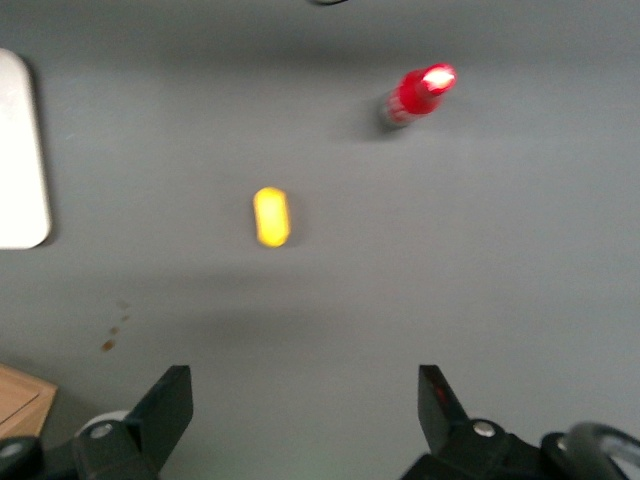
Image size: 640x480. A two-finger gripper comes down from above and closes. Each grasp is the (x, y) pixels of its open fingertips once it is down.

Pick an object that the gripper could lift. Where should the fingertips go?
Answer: [[254, 217], [293, 214]]

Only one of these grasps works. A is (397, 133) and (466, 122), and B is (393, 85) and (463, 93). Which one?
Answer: B

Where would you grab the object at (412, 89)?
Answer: [[410, 67], [439, 112]]

